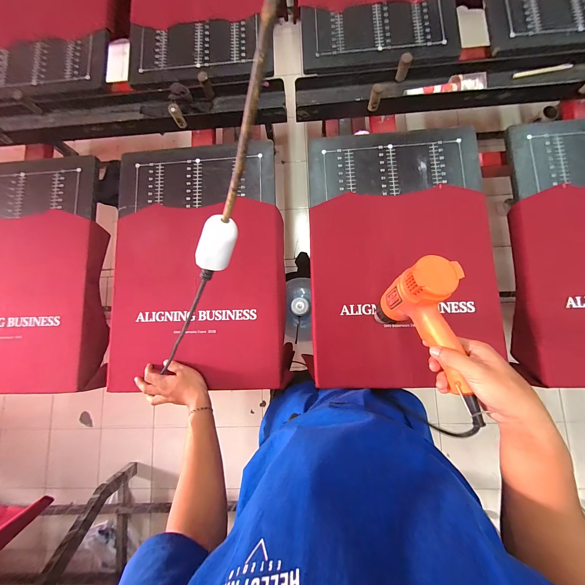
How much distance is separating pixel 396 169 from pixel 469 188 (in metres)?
0.17

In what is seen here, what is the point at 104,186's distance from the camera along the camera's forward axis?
0.70 metres

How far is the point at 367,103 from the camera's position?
0.62 m

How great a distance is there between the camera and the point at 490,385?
0.29 meters

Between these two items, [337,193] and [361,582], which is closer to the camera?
[361,582]

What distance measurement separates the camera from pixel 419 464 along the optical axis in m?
0.29

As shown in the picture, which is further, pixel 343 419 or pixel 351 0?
pixel 351 0

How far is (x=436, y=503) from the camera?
0.25 metres

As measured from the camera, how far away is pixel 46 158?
2.359 feet

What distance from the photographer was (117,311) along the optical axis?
0.59 m

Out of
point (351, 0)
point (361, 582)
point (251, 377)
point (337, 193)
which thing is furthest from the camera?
point (351, 0)

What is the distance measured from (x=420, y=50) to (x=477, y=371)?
0.82m

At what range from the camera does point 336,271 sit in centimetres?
58.6

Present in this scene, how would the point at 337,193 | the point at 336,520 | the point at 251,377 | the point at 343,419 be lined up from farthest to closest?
the point at 337,193
the point at 251,377
the point at 343,419
the point at 336,520

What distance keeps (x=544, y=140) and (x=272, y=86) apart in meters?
0.67

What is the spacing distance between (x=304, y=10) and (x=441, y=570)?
43.66 inches

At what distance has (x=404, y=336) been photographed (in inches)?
21.56

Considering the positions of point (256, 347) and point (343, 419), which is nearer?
point (343, 419)

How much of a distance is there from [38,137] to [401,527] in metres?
1.23

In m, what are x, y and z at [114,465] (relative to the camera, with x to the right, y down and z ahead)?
(-1.067, 1.039, 1.511)

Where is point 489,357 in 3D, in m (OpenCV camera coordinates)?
(0.243, 0.080, 0.311)

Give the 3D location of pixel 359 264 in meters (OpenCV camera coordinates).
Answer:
(0.157, -0.065, 0.588)

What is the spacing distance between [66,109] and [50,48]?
272 millimetres
